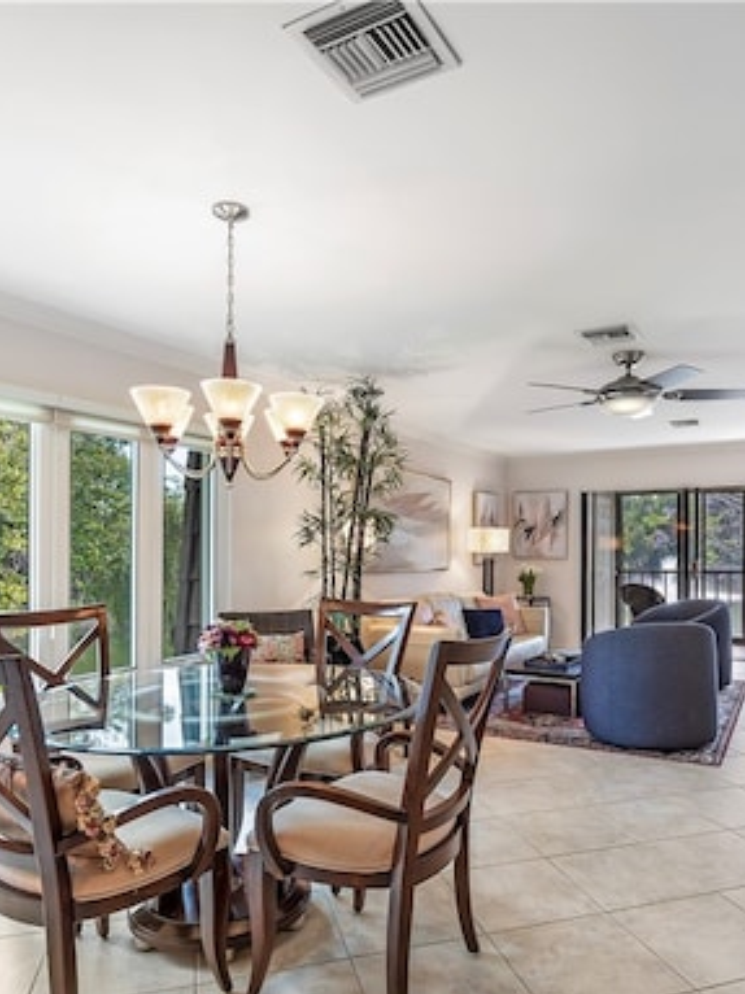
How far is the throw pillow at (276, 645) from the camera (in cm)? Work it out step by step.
Endpoints: (252, 655), (307, 654)
Physical size ≈ 33.4 cm
Size in pixels = √((307 - 252)² + (655 - 654)²) = 55 px
Focal length ≈ 720 px
Distance = focal length × physical size / size in pixels = 720 × 33.4 / 55 = 437.2 cm
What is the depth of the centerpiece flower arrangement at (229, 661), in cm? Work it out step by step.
Endpoints: (229, 620), (229, 695)
Physical size ≈ 27.4 cm
Size in pixels = 695 - 620 = 75 px
Distance = focal length × physical size / size in pixels = 720 × 27.4 / 75 = 263.0 cm
